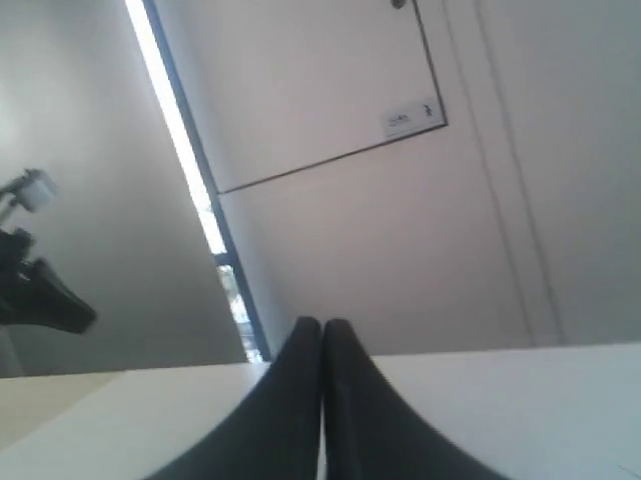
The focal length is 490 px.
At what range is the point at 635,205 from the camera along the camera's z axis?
899 mm

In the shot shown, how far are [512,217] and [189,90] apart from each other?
826 mm

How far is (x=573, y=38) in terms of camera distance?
2.876ft

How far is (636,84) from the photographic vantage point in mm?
854

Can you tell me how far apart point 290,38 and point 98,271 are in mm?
995

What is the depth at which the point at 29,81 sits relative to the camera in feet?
4.88

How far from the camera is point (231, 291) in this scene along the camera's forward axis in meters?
1.37

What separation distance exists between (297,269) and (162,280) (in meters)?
0.47

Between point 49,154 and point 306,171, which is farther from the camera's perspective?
point 49,154

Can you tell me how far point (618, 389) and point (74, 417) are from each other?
1151mm

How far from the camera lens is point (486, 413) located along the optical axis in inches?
25.90

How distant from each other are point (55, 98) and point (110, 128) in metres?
0.22

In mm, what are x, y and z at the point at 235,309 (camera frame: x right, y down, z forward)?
(-234, 264, 1381)

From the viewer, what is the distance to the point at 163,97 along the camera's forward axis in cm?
128.7

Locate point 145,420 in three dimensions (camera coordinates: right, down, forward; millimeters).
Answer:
(-359, 425, 1030)

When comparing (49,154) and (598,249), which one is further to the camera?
(49,154)

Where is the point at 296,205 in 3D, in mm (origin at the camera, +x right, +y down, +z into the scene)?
(-56, -24, 1212)

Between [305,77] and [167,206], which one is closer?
[305,77]

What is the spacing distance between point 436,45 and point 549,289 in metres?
0.54

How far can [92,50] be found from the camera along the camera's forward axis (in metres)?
1.35

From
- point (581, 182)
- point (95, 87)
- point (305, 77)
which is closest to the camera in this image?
point (581, 182)

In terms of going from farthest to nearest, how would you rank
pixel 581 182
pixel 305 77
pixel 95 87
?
pixel 95 87
pixel 305 77
pixel 581 182

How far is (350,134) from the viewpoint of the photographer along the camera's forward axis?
110.5cm
